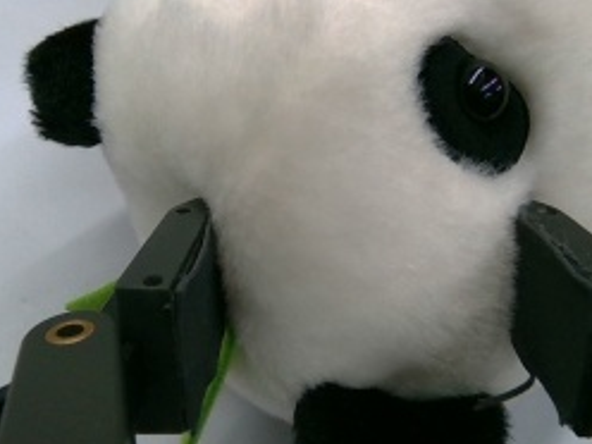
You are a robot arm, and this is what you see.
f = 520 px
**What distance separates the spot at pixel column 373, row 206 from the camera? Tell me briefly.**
7.5 centimetres from the camera.

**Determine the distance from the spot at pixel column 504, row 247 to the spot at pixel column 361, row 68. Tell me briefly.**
Best guess: 3.5 centimetres.

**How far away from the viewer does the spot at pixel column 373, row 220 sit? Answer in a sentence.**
The spot at pixel column 373, row 220 sits about 7.6 centimetres away.

